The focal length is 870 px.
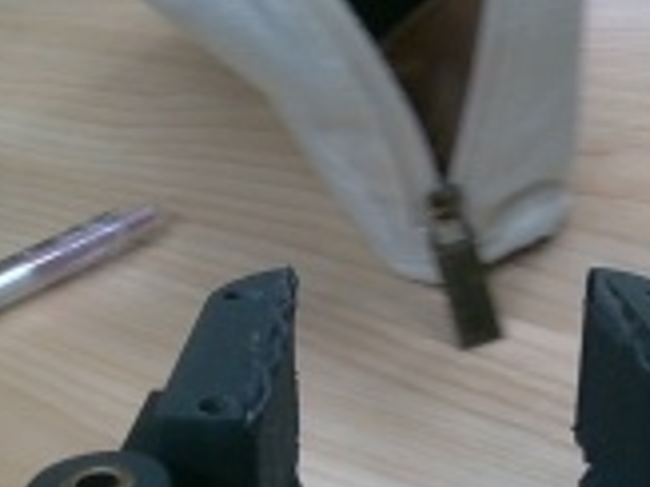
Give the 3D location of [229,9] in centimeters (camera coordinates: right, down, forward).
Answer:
(-1.6, -3.9, 14.7)

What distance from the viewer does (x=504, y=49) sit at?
16.2 cm

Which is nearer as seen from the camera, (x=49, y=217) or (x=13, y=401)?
(x=13, y=401)

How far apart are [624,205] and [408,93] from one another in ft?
0.20

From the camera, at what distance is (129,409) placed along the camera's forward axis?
0.20m

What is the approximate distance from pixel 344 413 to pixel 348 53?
2.82 inches

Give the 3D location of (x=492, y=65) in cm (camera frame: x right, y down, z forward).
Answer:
(3.2, -3.3, 16.3)

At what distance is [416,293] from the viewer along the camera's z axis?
196 mm

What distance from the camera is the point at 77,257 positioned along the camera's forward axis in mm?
243

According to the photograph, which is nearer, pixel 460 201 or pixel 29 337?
pixel 460 201

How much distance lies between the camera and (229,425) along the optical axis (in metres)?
0.07

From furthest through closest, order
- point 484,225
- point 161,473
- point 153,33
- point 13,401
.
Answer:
1. point 153,33
2. point 13,401
3. point 484,225
4. point 161,473

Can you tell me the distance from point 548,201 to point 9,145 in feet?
0.68

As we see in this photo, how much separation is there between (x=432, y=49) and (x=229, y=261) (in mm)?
86

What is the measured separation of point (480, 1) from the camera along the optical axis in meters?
0.16

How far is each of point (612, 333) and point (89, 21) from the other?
0.34 meters

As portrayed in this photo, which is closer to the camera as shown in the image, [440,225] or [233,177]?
[440,225]

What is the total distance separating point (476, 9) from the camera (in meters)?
0.16

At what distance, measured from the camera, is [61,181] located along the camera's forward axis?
0.938 ft

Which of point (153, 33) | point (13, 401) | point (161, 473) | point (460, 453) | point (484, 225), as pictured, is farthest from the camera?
point (153, 33)

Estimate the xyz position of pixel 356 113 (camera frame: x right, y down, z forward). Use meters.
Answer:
(0.006, -0.024, 0.160)

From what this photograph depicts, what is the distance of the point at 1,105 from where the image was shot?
0.35 m

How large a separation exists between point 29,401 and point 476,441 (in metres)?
0.11
